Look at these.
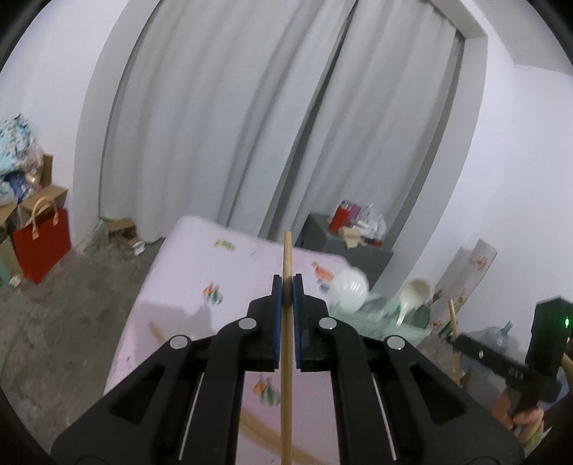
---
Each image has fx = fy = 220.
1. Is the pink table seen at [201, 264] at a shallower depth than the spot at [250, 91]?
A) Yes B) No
A)
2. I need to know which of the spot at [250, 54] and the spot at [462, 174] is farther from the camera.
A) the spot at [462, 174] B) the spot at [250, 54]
A)
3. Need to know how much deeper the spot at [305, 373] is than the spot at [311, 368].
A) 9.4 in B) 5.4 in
A)
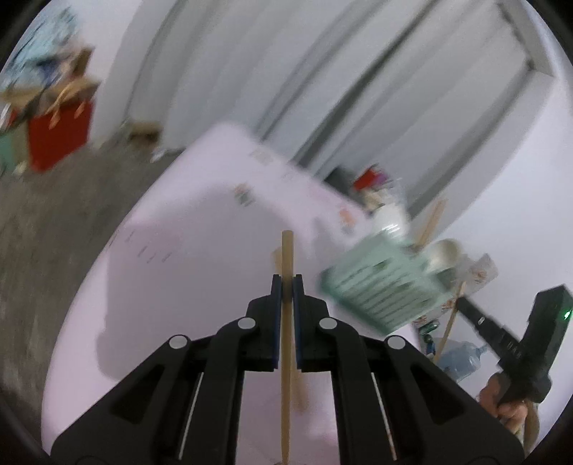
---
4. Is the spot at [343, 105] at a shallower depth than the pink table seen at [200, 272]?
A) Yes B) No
B)
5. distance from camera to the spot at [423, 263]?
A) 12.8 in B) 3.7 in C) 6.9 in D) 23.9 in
A)
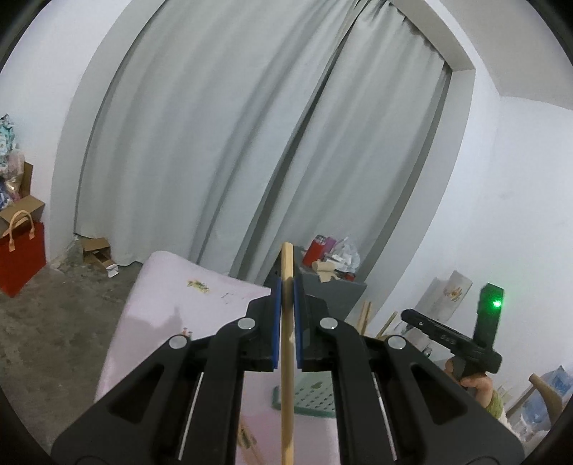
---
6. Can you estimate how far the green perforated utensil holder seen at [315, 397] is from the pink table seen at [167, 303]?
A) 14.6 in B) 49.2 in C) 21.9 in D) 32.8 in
A)
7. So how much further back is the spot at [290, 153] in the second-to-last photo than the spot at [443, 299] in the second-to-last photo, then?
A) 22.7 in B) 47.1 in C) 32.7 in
C)
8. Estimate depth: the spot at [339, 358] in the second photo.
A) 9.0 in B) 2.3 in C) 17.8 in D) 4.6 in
B)
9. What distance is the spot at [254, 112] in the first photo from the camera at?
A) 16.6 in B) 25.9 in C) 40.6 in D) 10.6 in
C)
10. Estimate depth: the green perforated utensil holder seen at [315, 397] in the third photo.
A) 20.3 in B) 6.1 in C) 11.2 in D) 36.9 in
C)
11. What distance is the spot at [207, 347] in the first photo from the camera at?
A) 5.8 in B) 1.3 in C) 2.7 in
C)
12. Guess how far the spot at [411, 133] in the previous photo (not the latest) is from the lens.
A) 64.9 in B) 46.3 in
B)
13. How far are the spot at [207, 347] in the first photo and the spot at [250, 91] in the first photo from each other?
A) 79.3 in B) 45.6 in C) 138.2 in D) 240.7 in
B)
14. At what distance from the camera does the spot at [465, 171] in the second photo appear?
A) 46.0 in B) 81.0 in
A)
